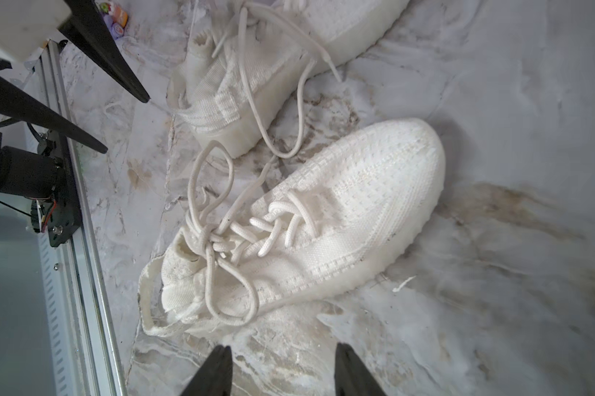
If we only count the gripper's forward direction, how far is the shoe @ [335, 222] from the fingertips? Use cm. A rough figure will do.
8 centimetres
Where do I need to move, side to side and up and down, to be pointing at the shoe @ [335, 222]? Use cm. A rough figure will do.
3 centimetres right, then 1 centimetre up
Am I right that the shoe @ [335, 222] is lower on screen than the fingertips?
no
